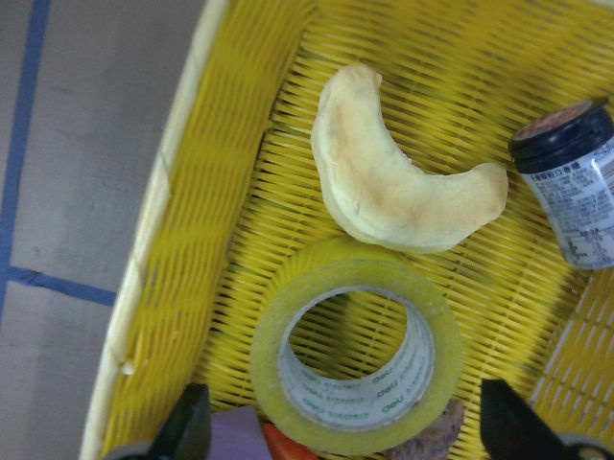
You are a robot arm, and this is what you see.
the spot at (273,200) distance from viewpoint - 0.265 m.
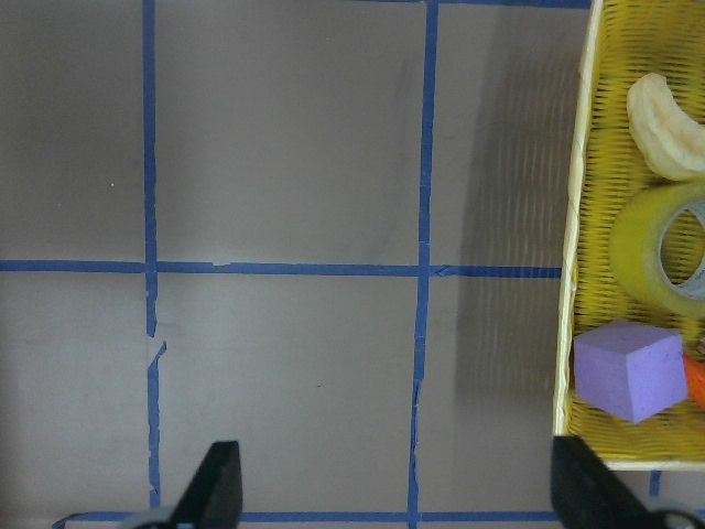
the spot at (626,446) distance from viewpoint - 0.429 m.
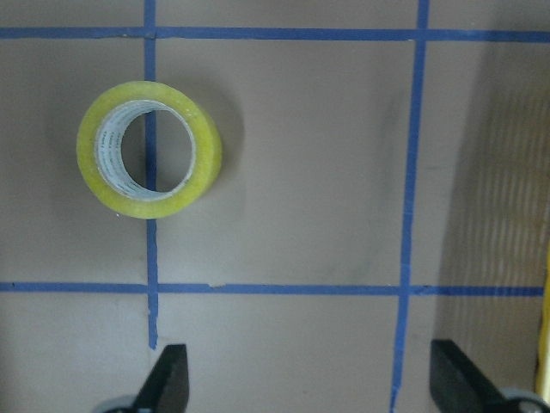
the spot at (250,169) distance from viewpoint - 0.371 m.
